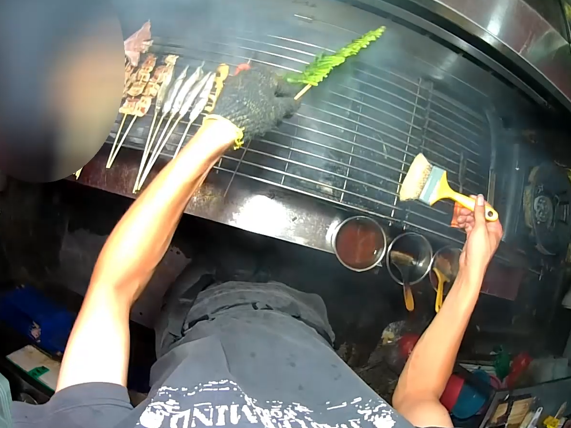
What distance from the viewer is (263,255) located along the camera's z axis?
1497 mm

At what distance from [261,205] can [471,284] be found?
51.6 cm

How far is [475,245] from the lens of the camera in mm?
415

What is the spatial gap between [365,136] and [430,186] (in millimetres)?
185

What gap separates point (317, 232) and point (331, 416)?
0.543 metres

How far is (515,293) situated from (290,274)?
108.5 cm

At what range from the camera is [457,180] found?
0.609 m

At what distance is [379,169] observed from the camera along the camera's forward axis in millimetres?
680

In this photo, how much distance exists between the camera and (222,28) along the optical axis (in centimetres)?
53.3

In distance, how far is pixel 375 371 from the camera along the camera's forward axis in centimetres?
149.3

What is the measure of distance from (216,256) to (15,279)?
1307mm

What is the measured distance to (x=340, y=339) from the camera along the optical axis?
1.553 meters

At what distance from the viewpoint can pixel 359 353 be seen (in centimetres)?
154.3

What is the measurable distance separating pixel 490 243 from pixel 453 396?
151.2cm

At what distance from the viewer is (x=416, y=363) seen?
428mm

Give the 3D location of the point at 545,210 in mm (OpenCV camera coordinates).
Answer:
(680, -24, 550)

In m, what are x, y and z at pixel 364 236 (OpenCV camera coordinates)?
(0.268, 0.076, 0.980)

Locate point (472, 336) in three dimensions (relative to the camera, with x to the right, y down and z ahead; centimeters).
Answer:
(119.4, 75.7, 148.8)
